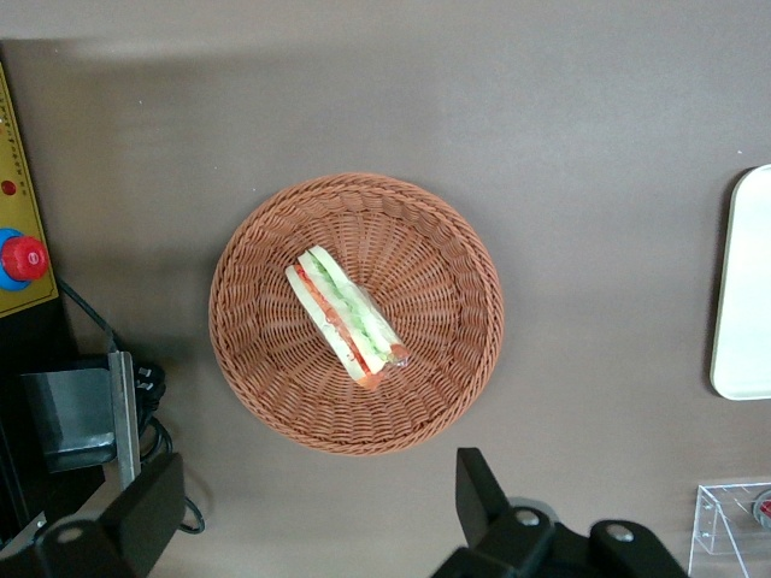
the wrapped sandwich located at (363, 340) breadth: 5.1 cm
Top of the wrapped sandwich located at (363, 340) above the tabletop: 13.1 cm
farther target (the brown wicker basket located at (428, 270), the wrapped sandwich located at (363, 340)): The brown wicker basket
